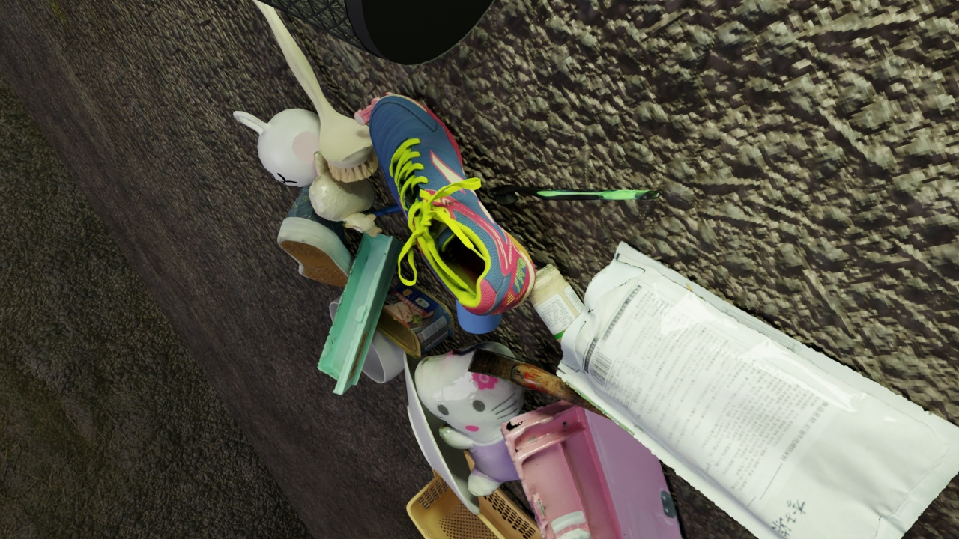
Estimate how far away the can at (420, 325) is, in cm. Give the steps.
Opposite edges: (392, 288), (450, 336)
True span ≈ 9.4 cm
Span in the image = sqrt((450 - 392)^2 + (336 - 288)^2) = 75 px
Focal length ≈ 690 px
Distance = focal length * true span / span in the image = 690 * 9.4 / 75 = 86.5 cm
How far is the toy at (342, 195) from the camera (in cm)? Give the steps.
Opposite edges: (309, 189), (381, 230)
True span ≈ 9.6 cm
Span in the image = sqrt((381 - 309)^2 + (230 - 189)^2) = 83 px
Distance = focal length * true span / span in the image = 690 * 9.6 / 83 = 79.8 cm
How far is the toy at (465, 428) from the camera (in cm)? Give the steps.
Opposite edges: (477, 344), (477, 497)
True span ≈ 17.8 cm
Span in the image = 497 - 344 = 153 px
Distance = focal length * true span / span in the image = 690 * 17.8 / 153 = 80.3 cm
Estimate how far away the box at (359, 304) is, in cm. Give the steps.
Opposite edges: (387, 235), (334, 393)
True span ≈ 19.7 cm
Span in the image = sqrt((387 - 334)^2 + (393 - 235)^2) = 167 px
Distance = focal length * true span / span in the image = 690 * 19.7 / 167 = 81.4 cm
